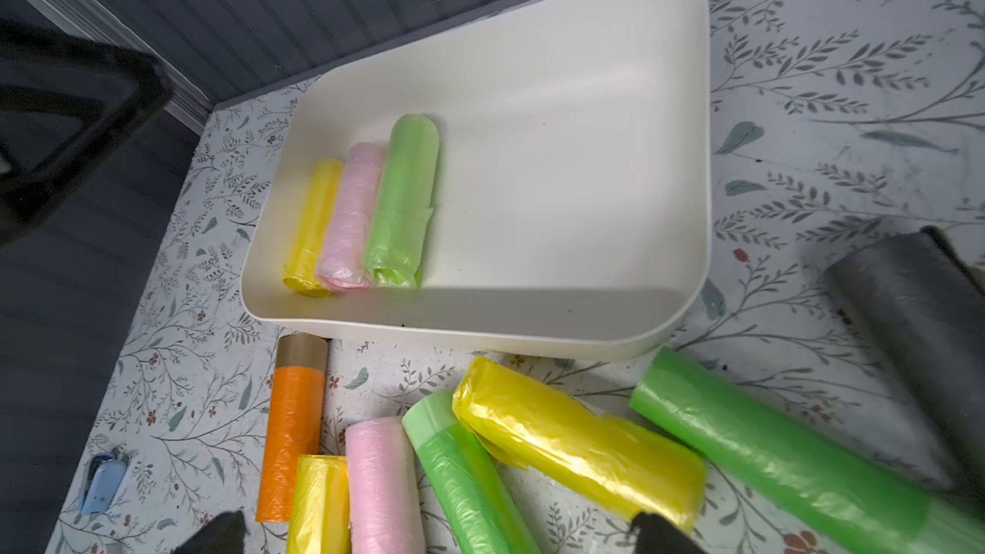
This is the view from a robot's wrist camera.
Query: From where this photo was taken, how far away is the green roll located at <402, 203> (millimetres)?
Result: around 345 millimetres
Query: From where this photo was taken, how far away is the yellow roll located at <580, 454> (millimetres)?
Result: around 227 millimetres
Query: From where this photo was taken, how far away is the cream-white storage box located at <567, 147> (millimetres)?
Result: around 343 millimetres
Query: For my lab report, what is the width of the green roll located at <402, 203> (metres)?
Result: around 0.051 metres
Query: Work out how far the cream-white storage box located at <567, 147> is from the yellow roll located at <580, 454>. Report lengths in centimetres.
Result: around 24.0 centimetres
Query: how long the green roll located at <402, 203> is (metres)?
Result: around 0.153 metres
